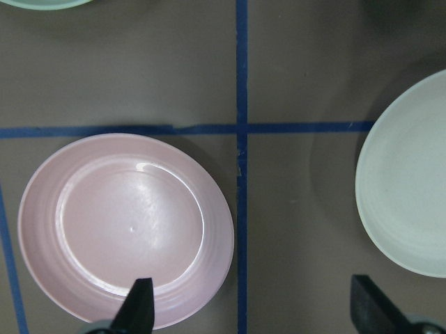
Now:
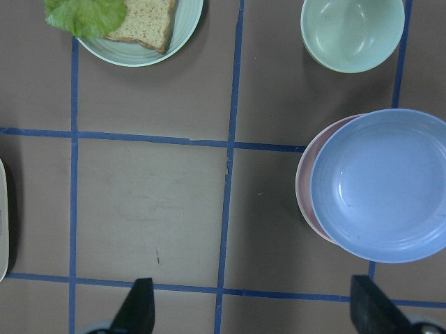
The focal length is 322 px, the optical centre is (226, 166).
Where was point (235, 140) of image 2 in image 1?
[249, 120]
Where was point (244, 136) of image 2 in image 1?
[263, 114]
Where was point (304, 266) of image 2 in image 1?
hidden
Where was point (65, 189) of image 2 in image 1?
out of view
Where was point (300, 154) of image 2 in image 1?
[357, 135]
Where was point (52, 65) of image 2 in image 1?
out of view
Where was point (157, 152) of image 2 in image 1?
[123, 152]
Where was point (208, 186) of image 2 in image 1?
[210, 198]
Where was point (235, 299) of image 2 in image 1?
out of view
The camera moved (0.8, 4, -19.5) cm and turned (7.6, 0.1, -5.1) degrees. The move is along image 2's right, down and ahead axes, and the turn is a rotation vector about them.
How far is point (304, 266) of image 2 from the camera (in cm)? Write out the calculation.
In image 1: hidden, so can't triangulate
Depth ≈ 51.9 cm
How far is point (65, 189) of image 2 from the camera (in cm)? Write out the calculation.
In image 1: out of view, so can't triangulate
Depth ≈ 50.6 cm
